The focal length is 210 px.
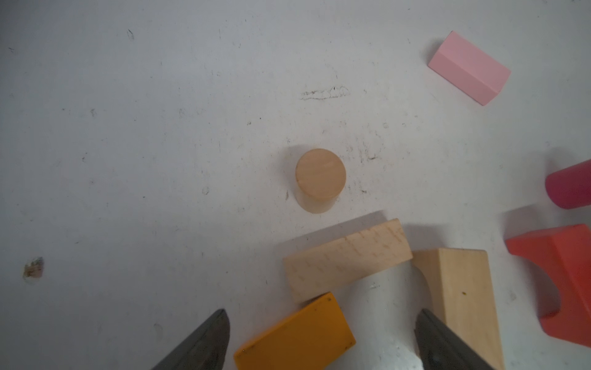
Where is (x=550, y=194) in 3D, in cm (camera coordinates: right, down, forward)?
(18.5, -0.8, 16.4)

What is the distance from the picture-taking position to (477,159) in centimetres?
16.8

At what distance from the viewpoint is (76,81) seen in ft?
0.488

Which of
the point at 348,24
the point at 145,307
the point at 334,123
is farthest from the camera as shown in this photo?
the point at 348,24

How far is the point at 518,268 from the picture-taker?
0.146 meters

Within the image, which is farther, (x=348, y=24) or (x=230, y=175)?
(x=348, y=24)

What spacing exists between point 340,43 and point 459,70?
0.105 meters

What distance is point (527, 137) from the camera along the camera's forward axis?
0.181 m

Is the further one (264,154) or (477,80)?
(477,80)

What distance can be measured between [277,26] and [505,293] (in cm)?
26.5

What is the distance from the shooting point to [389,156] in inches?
6.28

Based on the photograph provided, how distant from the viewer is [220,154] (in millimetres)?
145

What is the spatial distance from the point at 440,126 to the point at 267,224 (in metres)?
0.159

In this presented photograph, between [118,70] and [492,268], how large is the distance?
301 millimetres

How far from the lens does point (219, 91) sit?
159 millimetres

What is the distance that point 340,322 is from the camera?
11.2cm

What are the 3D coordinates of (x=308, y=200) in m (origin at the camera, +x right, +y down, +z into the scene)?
(-0.005, -0.001, 0.120)

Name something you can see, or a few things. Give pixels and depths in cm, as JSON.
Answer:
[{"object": "tan cylinder", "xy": [319, 174], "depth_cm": 11.7}, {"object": "tan bar", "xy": [347, 259], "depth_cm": 12.1}, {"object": "orange block", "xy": [294, 336], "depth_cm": 10.7}, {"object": "tan arch", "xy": [460, 298], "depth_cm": 10.7}]
